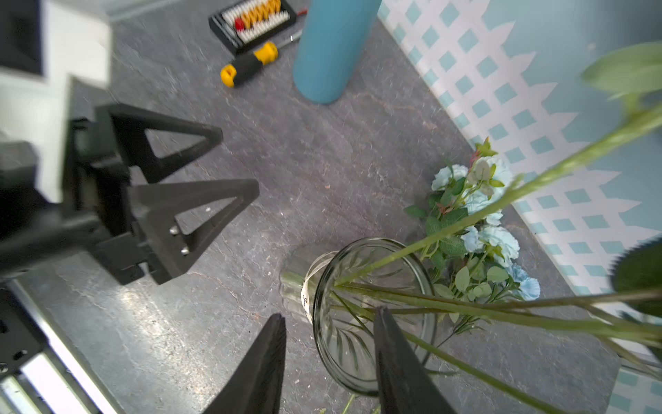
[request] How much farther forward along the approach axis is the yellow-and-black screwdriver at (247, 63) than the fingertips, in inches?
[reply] 14.2 inches
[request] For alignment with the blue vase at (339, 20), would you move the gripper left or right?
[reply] Right
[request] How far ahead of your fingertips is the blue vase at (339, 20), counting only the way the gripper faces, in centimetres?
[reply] 28.7 centimetres
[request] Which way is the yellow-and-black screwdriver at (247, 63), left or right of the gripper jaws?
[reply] Left
